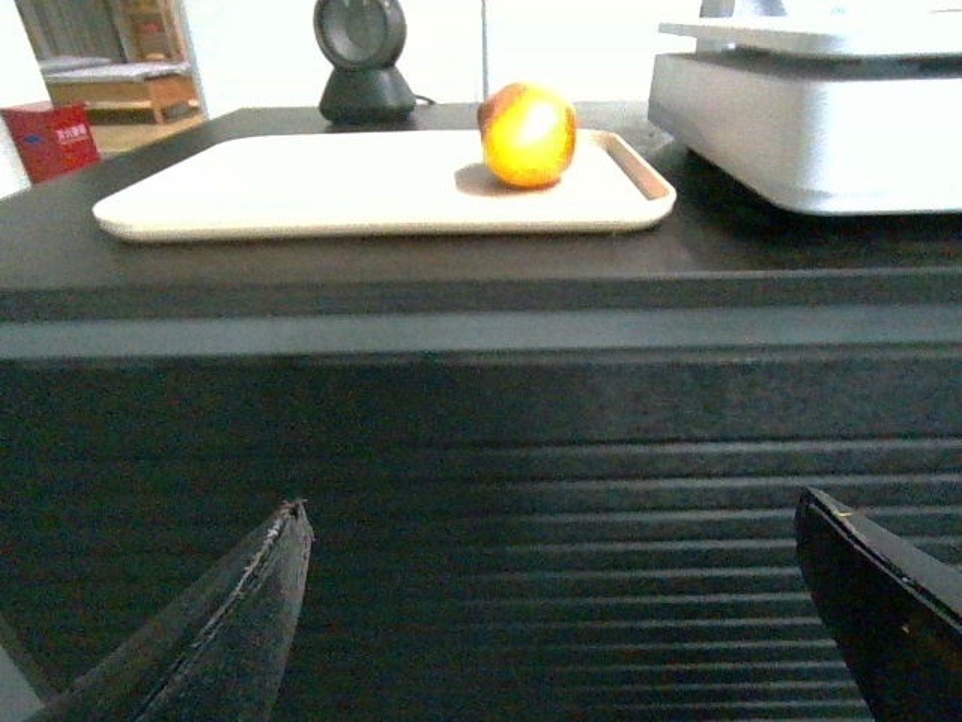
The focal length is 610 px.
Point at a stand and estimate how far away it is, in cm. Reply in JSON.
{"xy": [363, 60], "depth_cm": 61.2}
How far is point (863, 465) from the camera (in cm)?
30.3
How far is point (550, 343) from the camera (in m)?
0.274
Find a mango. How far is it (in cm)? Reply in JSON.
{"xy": [528, 134], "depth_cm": 34.6}
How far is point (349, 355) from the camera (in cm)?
27.6
